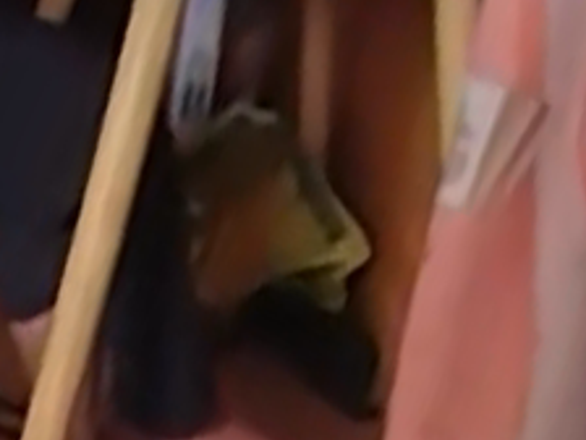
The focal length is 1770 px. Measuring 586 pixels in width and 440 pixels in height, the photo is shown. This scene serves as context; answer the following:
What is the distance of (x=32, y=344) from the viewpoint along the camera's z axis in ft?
5.583

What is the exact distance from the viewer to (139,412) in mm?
1866

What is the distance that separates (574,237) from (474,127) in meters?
0.104

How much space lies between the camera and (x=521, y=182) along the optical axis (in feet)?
4.244

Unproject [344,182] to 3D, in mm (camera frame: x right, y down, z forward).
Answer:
(59, -44, 2065)

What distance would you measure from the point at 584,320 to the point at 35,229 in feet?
1.569

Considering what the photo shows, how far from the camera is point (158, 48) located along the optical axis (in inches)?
53.28

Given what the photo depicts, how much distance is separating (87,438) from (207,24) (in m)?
0.727

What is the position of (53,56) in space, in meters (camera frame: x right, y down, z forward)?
(-0.205, -0.140, 1.503)

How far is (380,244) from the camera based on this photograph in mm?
2050

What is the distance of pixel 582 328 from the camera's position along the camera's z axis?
135.6 cm

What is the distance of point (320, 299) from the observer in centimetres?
222.8

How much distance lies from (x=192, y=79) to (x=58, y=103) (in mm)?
869

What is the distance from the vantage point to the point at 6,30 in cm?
150.5

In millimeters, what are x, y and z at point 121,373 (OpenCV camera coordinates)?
(-176, 157, 1816)

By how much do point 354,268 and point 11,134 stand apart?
2.338 ft

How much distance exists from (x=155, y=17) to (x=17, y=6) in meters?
0.241

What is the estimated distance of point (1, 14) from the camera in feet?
4.935
